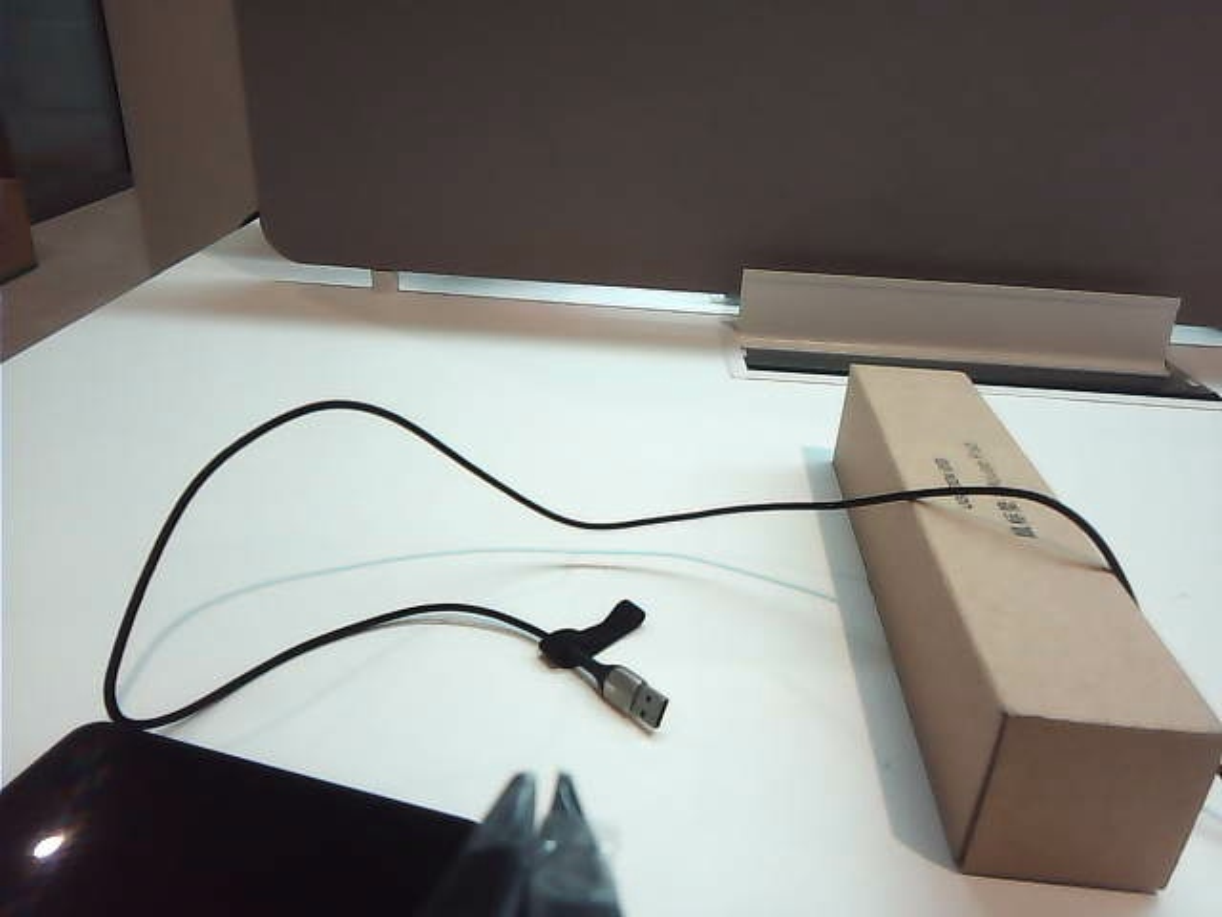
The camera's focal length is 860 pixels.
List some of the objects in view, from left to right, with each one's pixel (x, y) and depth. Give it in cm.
- black tablet: [125, 820], 26.9 cm
- black USB cable: [621, 688], 33.4 cm
- brown cardboard box: [1058, 736], 25.6 cm

